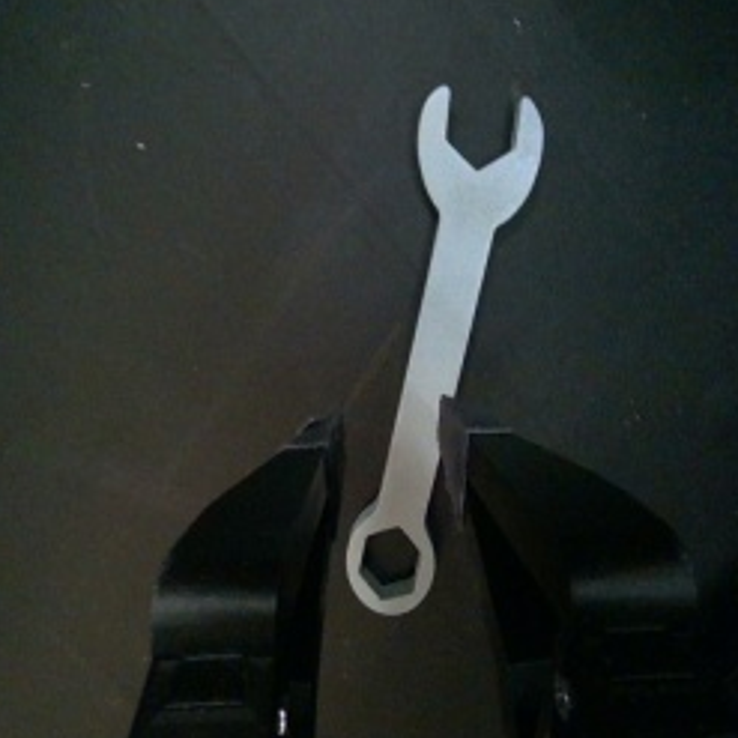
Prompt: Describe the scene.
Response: A flat silver wrench lies on a dark, plain surface. It has a forked end at the top and a ring with a hexagonal hole at the bottom. Two black gripper fingers reach in from the lower edge, one on each side of its lower part.

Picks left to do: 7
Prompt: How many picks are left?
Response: 7 picks

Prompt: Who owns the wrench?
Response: I can't tell who owns it from the photo.

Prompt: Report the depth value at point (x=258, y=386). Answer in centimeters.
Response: 15.2 cm

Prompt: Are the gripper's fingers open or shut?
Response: The fingers are open, with a gap between them.

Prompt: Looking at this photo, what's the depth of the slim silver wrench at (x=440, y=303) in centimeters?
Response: 14.4 cm

